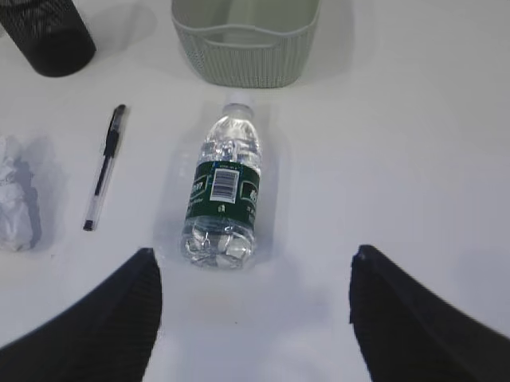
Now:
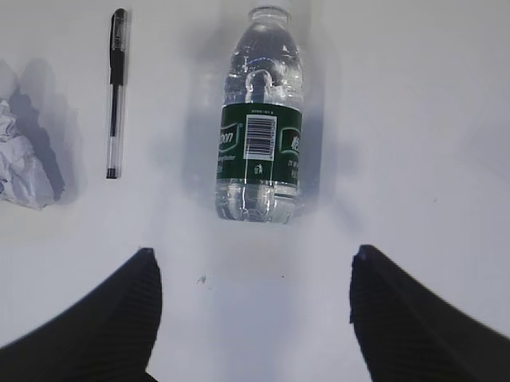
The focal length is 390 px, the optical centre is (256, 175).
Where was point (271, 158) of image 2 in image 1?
[232, 201]
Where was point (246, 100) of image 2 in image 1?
[216, 159]
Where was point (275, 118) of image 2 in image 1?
[238, 172]
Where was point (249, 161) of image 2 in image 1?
[215, 202]
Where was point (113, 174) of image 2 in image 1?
[90, 226]
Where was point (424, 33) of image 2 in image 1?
[351, 136]
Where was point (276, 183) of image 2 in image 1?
[236, 221]
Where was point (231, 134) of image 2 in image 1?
[201, 183]
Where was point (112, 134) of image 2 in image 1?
[96, 194]
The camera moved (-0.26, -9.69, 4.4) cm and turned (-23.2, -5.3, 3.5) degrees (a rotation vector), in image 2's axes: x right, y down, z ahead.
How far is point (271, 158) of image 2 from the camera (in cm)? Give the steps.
In image 1: (232, 201)
Lens distortion: small
Without the rotation = (232, 201) rotated by (23.2, 5.3, -3.5) degrees = (265, 38)
Shift in y = 38 - 158 = -120 px
Pixels from centre = 38 - 175 = -137 px
Depth = (focal length × move down - pixels from centre × move ahead) / shift = (390 × (-9.69) - (-137) × 4.4) / (-120) = (-3779.1 - (-602.8)) / (-120) = -3176.3 / (-120) = 26.5 cm
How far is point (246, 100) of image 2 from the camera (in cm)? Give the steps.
In image 1: (216, 159)
Lens distortion: small
Without the rotation = (216, 159) rotated by (23.2, 5.3, -3.5) degrees = (244, -9)
Shift in y = -9 - 100 = -109 px
Pixels from centre = -9 - 175 = -184 px
Depth = (focal length × move down - pixels from centre × move ahead) / shift = (390 × (-9.69) - (-184) × 4.4) / (-109) = (-3779.1 - (-809.6)) / (-109) = -2969.5 / (-109) = 27.2 cm
